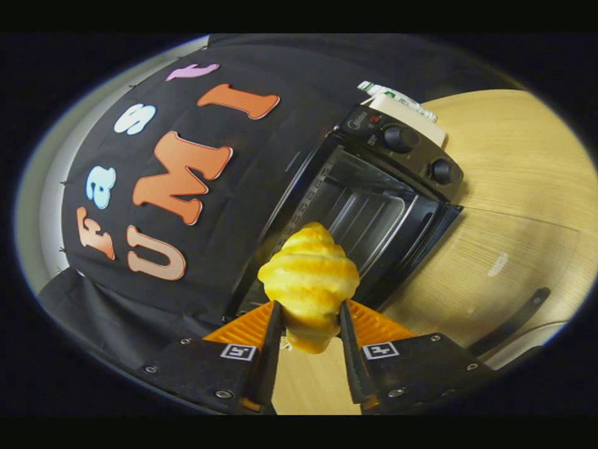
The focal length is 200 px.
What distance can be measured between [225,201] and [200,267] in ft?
1.089

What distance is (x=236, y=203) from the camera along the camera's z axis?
0.725 metres

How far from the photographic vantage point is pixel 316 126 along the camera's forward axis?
0.691 m

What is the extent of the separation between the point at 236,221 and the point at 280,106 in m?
0.527

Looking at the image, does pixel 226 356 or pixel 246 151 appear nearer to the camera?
pixel 226 356

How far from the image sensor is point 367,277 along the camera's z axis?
0.243 m

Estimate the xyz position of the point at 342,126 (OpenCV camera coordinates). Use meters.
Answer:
(0.041, -0.109, 0.173)

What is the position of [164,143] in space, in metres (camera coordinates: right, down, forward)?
(-0.525, -0.363, 0.607)

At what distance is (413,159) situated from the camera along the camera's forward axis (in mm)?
186

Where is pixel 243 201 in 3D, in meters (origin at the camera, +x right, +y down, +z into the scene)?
(-0.203, -0.099, 0.727)

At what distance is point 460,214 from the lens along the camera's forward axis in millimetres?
205

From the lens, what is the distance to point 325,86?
0.647 metres

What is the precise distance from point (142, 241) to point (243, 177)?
21.38 inches

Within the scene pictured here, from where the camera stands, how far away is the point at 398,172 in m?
0.194

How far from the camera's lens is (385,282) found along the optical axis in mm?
244

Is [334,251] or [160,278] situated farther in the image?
[160,278]

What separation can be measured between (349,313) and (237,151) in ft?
2.355

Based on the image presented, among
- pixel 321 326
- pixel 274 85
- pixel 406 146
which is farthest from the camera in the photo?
pixel 274 85

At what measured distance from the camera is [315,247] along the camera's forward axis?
0.506 ft

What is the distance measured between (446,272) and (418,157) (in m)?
0.157

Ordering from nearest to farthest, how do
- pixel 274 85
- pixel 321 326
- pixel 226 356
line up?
1. pixel 226 356
2. pixel 321 326
3. pixel 274 85

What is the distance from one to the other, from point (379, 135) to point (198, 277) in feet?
2.829

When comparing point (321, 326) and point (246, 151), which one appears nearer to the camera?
point (321, 326)
